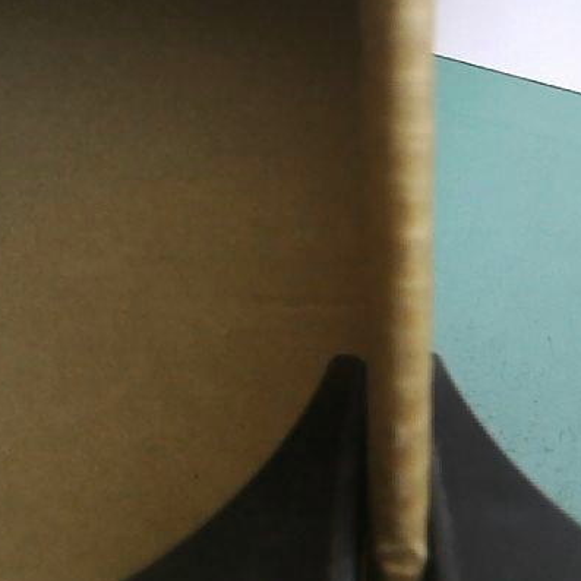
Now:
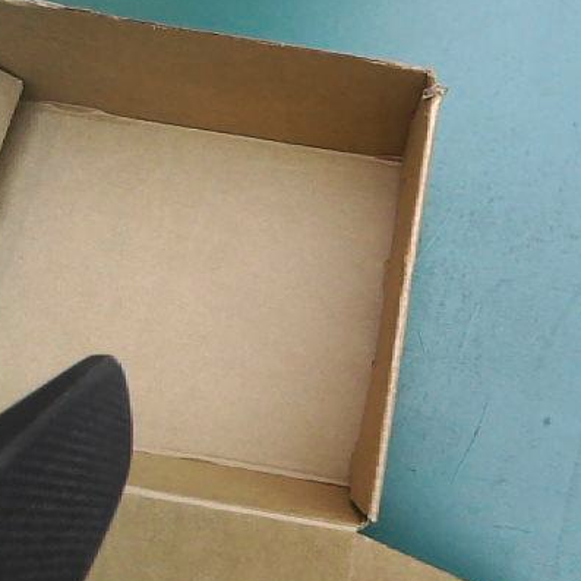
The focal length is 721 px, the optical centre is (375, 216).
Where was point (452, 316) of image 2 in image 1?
hidden
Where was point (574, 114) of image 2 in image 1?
[548, 329]
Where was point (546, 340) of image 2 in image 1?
hidden
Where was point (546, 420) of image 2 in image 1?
out of view
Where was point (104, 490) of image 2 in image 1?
on the gripper
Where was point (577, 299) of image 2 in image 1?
hidden
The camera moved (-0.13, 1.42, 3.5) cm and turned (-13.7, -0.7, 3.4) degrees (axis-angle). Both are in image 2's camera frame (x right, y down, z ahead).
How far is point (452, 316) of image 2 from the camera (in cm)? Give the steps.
Match in image 1: hidden, so can't triangulate
Estimated depth ≈ 39.4 cm
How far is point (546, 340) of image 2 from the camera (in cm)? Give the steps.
Match in image 1: hidden, so can't triangulate
Estimated depth ≈ 39.1 cm
